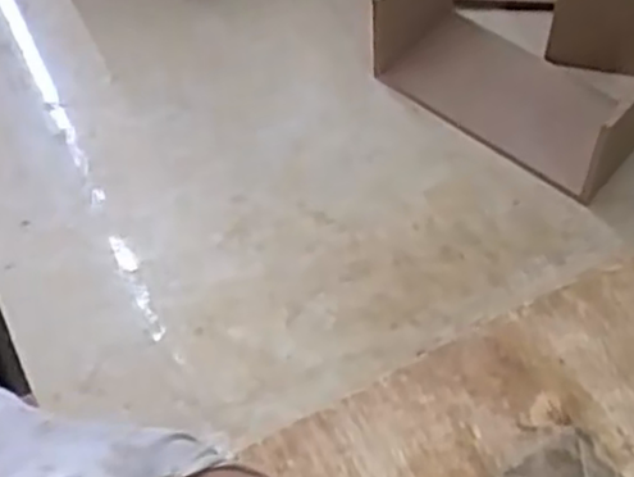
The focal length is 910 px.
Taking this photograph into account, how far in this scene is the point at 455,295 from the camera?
0.402 meters

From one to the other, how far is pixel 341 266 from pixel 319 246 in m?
0.014

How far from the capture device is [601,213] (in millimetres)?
421

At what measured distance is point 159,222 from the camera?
42.8cm

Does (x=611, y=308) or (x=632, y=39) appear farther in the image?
(x=632, y=39)

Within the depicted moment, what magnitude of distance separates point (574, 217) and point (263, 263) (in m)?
0.144

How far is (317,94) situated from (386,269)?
109 mm

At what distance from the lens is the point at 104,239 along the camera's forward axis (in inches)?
16.70

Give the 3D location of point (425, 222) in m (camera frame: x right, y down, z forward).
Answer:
(0.051, -0.008, 0.424)

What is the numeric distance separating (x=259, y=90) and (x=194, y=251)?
0.344 ft

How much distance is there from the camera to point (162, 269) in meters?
0.413

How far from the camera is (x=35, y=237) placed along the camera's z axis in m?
0.425

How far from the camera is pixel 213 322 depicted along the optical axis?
15.65 inches

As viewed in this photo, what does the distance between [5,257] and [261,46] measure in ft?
0.584

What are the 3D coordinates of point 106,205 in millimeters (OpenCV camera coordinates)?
(-101, -16, 434)

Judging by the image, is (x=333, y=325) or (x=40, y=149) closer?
(x=333, y=325)

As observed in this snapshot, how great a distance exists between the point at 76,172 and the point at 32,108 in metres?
0.050

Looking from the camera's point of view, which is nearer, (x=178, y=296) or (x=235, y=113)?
(x=178, y=296)

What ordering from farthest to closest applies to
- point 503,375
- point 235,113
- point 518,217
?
point 235,113 → point 518,217 → point 503,375

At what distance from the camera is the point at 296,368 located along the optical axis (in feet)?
1.270

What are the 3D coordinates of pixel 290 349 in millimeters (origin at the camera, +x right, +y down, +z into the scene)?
(-12, 47, 392)

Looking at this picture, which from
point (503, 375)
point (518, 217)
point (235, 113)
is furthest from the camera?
point (235, 113)

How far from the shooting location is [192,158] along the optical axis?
44.7 cm
